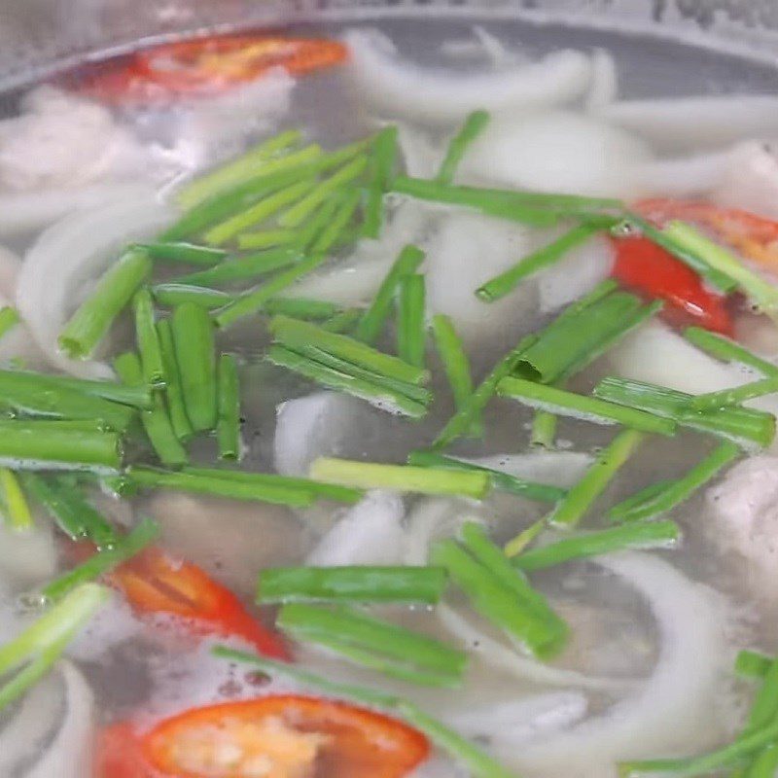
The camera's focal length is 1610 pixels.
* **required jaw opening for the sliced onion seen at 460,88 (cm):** 1.0
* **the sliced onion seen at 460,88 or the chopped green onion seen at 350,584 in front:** chopped green onion
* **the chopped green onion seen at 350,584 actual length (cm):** 2.9
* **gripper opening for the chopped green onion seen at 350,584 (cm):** 0.5
